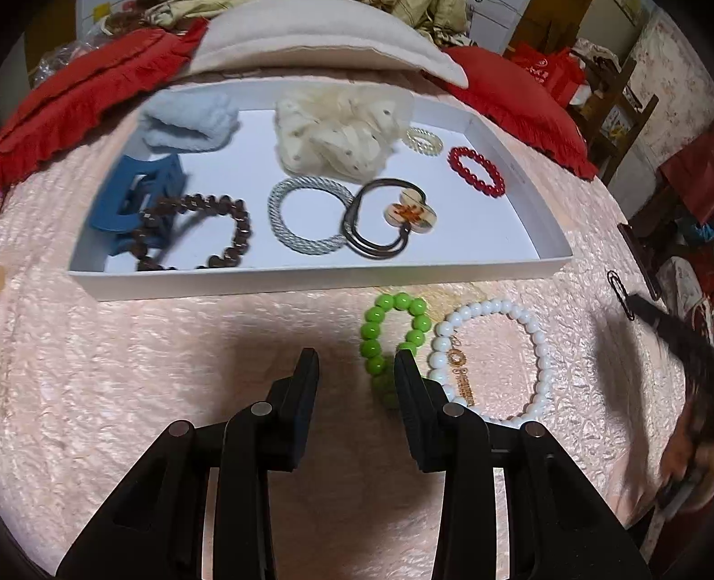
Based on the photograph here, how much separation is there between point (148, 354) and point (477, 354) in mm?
179

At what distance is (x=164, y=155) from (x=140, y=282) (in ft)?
0.44

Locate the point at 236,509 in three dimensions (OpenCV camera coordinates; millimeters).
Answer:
(-26, 47, 42)

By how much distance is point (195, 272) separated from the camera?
4.23 inches

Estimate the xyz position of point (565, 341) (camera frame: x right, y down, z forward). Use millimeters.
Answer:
(162, 40, 171)

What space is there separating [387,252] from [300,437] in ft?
0.38

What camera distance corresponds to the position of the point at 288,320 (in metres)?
0.13

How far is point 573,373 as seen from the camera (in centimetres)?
15.9

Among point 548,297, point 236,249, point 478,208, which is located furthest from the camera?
point 478,208

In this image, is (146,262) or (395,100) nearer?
(146,262)

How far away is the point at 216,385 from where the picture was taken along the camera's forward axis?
111mm

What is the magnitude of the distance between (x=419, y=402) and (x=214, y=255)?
12.0 cm

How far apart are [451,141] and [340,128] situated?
157mm

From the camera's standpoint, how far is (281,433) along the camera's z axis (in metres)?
0.07

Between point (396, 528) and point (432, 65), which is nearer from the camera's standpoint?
point (396, 528)

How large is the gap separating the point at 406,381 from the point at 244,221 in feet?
0.40

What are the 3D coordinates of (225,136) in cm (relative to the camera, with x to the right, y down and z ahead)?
(-10.2, -11.9, 17.5)

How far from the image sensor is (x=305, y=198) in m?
0.17

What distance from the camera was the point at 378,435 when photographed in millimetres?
117

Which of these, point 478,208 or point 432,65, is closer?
point 478,208

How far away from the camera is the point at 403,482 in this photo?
108 mm

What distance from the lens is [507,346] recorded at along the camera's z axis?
6.18 inches

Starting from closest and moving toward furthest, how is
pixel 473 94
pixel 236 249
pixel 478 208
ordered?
pixel 236 249
pixel 478 208
pixel 473 94
